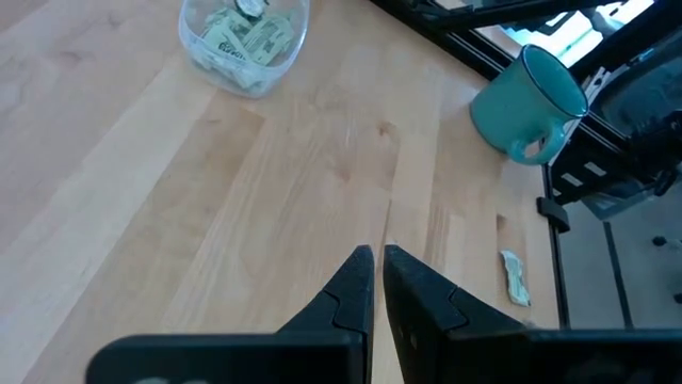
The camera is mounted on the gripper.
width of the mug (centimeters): 14
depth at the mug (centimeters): 40
